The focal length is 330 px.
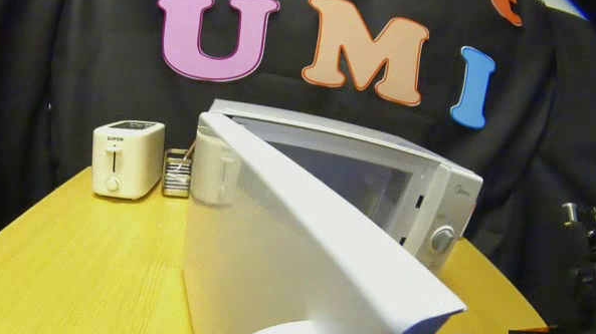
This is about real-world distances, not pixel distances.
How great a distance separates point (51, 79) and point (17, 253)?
62.6 centimetres

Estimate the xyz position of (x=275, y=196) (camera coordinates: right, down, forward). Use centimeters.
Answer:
(-1.1, 1.6, 15.7)

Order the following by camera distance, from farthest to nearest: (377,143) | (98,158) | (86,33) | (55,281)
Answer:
(86,33) → (98,158) → (377,143) → (55,281)

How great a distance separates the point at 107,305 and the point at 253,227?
0.815 ft

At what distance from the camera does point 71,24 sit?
650mm

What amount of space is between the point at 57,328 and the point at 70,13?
2.937ft

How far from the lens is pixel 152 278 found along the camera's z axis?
1.154 ft

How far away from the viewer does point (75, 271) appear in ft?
1.032

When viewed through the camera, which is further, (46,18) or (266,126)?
(46,18)

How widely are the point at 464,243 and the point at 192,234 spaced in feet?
2.664

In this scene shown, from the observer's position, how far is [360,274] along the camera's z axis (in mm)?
99

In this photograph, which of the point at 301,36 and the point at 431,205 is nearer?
the point at 431,205

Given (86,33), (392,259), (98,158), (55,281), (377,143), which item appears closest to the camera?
(392,259)

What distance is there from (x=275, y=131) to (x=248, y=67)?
49.1 centimetres

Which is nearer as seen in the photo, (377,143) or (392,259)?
(392,259)

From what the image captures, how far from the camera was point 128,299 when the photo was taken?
30.0 cm

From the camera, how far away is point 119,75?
2.433 ft

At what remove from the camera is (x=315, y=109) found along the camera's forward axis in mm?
845

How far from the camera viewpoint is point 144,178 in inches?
22.49

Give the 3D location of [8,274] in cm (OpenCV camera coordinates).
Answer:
(-35.9, 14.0, 25.9)

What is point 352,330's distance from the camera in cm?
9.2

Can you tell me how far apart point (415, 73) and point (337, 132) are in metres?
0.577

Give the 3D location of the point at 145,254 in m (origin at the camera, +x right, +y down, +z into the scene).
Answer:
(-0.216, 0.139, 0.402)
